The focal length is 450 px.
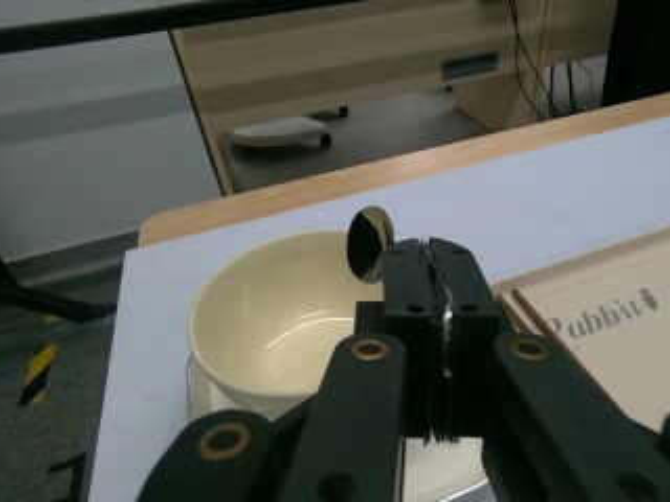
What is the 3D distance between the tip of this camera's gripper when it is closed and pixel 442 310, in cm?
2.9

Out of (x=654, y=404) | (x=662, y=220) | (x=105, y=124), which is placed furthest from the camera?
(x=105, y=124)

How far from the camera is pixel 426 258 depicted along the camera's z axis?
10.2 cm

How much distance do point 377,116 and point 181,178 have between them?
41.10 inches

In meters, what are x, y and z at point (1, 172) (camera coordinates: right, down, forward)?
(-0.865, -0.205, 1.254)

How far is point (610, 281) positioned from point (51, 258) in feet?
4.92

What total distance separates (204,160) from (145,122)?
0.18 metres

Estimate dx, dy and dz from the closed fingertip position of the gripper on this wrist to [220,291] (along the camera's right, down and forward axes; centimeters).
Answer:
(-8.3, 1.6, 14.5)

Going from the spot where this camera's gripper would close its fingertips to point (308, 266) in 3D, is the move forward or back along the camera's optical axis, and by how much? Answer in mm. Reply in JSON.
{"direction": "forward", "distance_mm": 172}

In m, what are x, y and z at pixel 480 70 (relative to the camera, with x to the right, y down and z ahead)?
(0.486, -0.604, 1.466)

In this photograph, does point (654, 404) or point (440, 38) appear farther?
point (440, 38)

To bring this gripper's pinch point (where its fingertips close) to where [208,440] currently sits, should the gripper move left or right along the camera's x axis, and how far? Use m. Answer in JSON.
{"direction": "left", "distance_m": 0.036}

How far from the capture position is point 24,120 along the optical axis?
1.20m

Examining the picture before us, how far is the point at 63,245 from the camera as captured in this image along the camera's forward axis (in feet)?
4.60

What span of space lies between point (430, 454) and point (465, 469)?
0.061 ft

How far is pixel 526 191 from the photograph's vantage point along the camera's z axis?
407 mm

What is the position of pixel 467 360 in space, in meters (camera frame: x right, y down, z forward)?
(0.023, 0.019, 0.077)

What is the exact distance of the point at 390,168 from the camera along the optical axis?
1.688ft

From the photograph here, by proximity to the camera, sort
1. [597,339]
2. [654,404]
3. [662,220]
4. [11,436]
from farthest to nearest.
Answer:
[11,436], [662,220], [597,339], [654,404]

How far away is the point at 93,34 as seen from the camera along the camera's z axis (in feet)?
3.03

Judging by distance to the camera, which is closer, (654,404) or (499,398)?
(499,398)

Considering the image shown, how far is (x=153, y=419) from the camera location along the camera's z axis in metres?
0.27

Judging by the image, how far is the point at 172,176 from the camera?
136.5 centimetres

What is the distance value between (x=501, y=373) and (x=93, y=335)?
1.33 metres

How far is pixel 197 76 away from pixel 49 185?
1.643 feet

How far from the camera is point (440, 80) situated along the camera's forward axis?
4.782 feet

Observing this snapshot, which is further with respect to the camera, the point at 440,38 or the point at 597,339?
the point at 440,38
